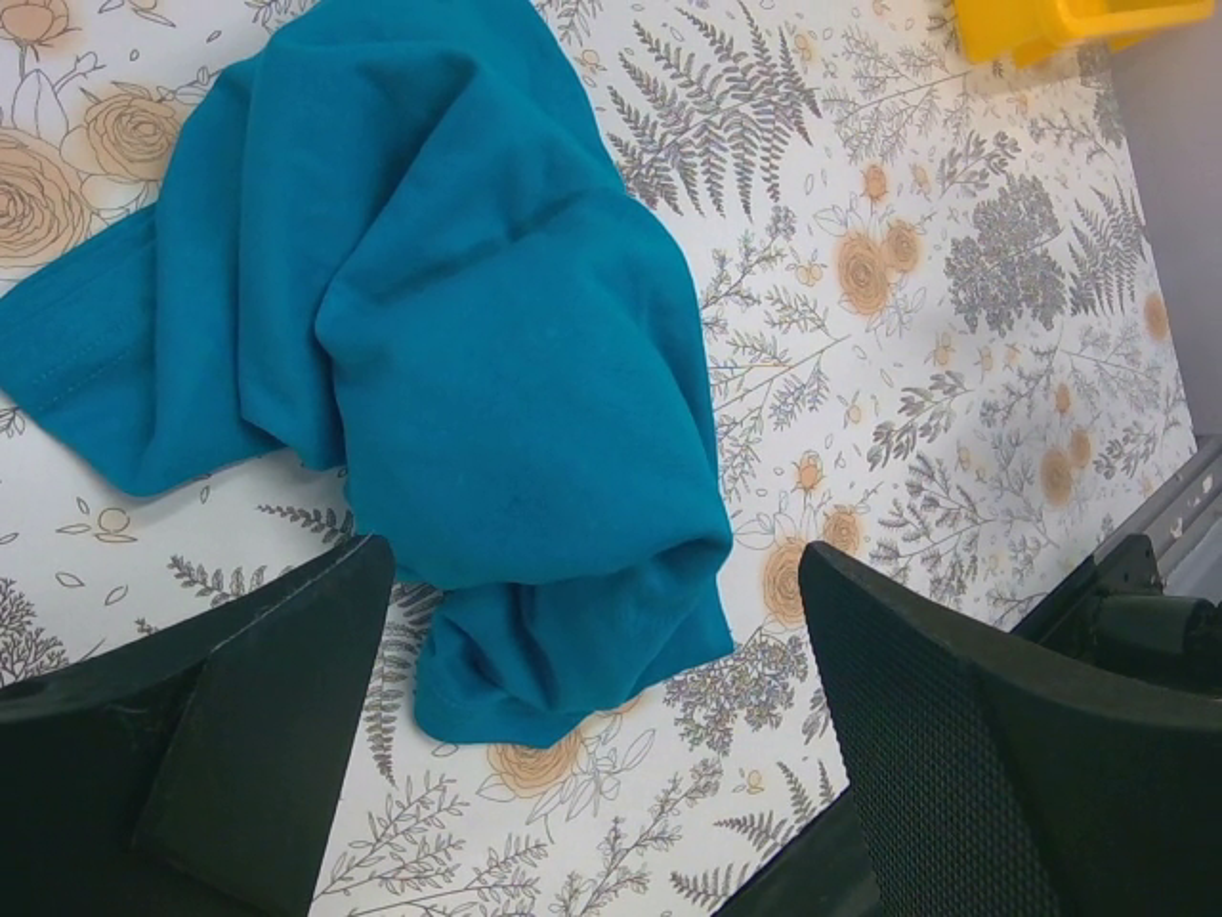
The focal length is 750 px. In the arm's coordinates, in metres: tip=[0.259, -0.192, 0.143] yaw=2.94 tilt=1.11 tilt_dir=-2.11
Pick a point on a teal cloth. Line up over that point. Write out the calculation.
Teal cloth: at (396, 276)
Going straight down, the gripper lands at: (457, 555)
Gap right in the picture ≈ -0.015 m
Gap up in the picture ≈ 0.082 m
Picture right, in the arm's axes = (cos(yaw), sin(yaw)) = (cos(2.94), sin(2.94)) = (-0.980, 0.200)
Picture up, in the arm's axes = (-sin(yaw), cos(yaw)) = (-0.200, -0.980)
Move = gap right × picture right + gap up × picture up = -0.015 × (-0.980, 0.200) + 0.082 × (-0.200, -0.980) = (-0.002, -0.083) m
Goal = tip + move = (0.259, -0.192) + (-0.002, -0.083) = (0.257, -0.275) m
Distance to move = √((-0.002)² + (-0.083)²) = 0.083 m
Lined up already (within 0.02 m)? 0.083 ≥ 0.02, so no
